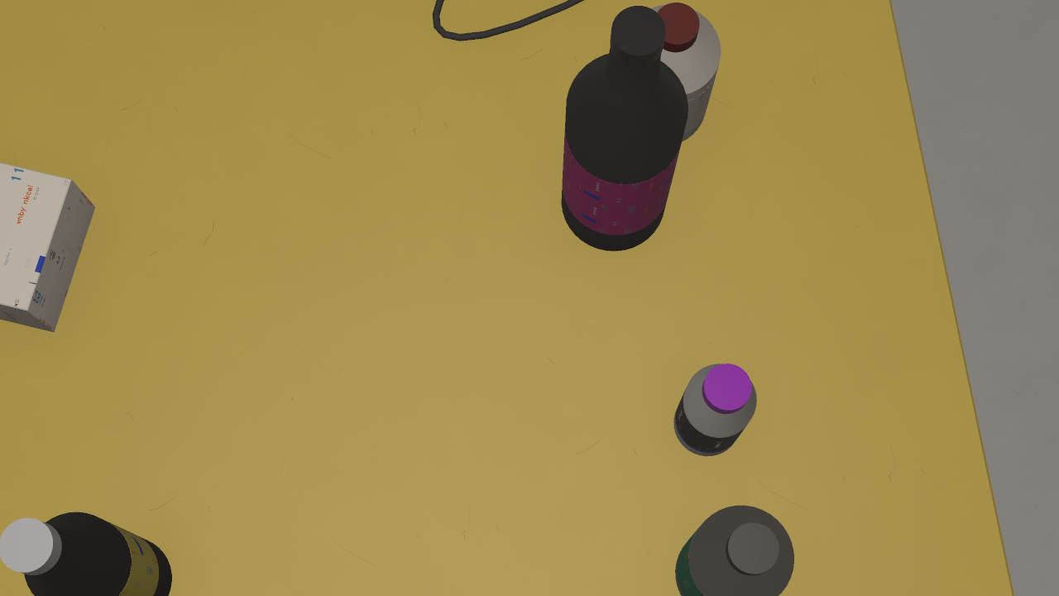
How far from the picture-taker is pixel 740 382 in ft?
3.320

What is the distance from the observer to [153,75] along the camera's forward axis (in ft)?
3.951

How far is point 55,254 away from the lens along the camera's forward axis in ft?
3.671

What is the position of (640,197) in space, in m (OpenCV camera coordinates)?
(0.073, -0.066, 1.054)

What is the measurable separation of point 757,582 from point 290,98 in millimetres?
505

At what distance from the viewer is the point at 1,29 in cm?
121.4

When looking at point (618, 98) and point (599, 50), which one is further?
point (599, 50)

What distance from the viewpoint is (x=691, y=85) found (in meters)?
1.090

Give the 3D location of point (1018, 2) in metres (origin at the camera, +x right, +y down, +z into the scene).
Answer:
(0.628, -0.380, 2.068)

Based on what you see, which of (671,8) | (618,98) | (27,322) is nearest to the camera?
(618,98)

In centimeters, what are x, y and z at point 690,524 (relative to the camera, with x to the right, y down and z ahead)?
(11.2, 15.7, 111.7)

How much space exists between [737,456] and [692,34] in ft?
0.971

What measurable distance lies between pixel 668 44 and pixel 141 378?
43.9cm

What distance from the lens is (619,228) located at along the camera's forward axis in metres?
1.113

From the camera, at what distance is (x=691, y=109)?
1.128 m

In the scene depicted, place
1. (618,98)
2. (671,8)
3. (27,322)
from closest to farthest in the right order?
(618,98) → (671,8) → (27,322)

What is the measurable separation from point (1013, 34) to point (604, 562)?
1.219 metres

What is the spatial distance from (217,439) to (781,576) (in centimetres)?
41.0

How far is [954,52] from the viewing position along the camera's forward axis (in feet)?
6.728

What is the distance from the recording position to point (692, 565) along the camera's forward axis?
99.3 cm

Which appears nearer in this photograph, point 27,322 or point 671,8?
point 671,8

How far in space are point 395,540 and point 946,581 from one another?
14.98 inches

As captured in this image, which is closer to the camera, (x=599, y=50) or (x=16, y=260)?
(x=16, y=260)
